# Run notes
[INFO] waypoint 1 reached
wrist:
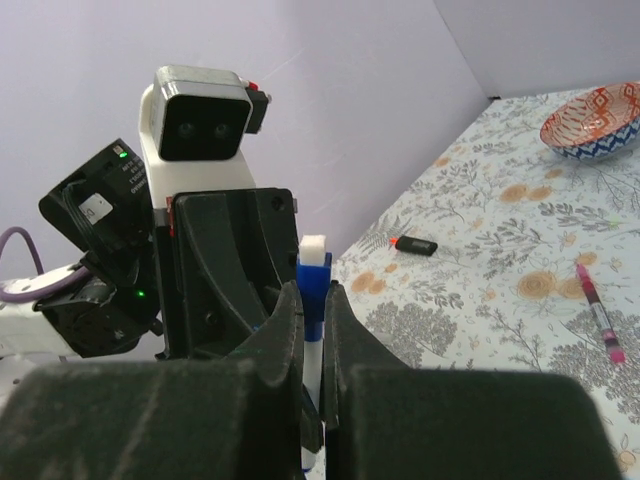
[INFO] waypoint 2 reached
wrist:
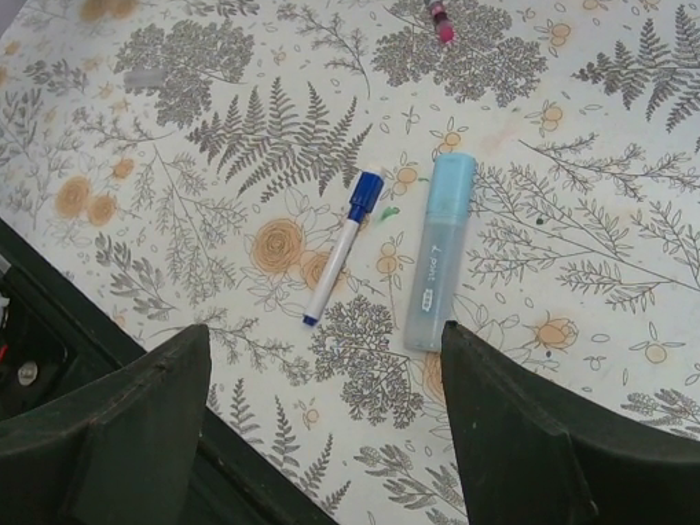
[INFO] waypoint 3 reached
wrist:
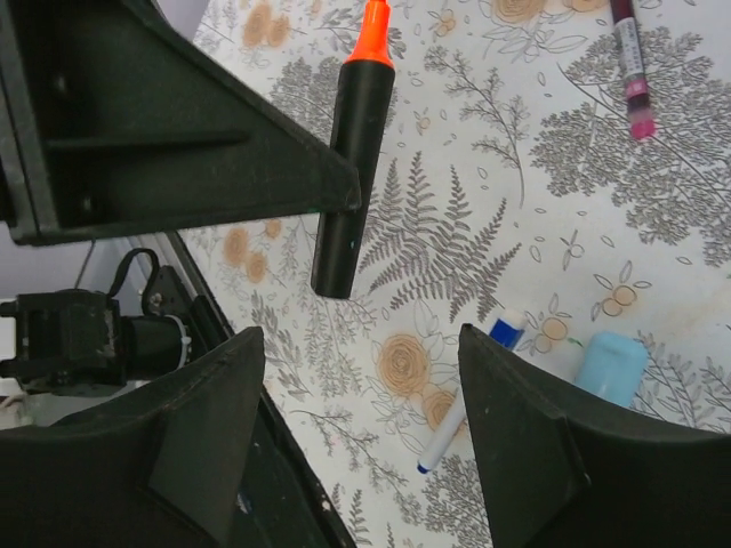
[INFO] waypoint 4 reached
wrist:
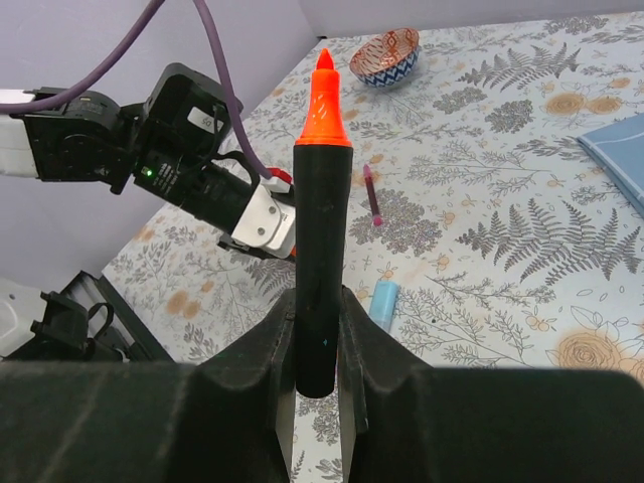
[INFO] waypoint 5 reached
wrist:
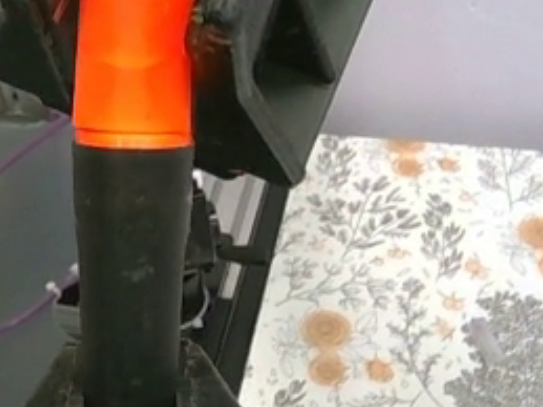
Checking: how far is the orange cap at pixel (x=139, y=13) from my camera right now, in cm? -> about 10.0 cm
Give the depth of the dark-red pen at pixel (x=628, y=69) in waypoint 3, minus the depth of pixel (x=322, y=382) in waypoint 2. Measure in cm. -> -11.4 cm
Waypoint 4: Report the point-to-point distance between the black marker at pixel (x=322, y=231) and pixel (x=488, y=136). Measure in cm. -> about 45.6 cm
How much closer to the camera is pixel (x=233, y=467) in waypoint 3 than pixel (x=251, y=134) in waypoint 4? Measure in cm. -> 67.8 cm
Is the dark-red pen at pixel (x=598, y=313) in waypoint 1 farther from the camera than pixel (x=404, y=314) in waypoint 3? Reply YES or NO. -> YES
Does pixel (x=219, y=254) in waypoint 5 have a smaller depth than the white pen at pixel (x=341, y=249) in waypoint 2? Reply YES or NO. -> NO
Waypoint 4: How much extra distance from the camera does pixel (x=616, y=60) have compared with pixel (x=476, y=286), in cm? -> about 8.8 cm
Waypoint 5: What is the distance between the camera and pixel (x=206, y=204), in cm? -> about 60.9 cm
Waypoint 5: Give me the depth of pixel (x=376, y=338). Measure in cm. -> about 66.2 cm
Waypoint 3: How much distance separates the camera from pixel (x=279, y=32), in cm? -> about 41.3 cm
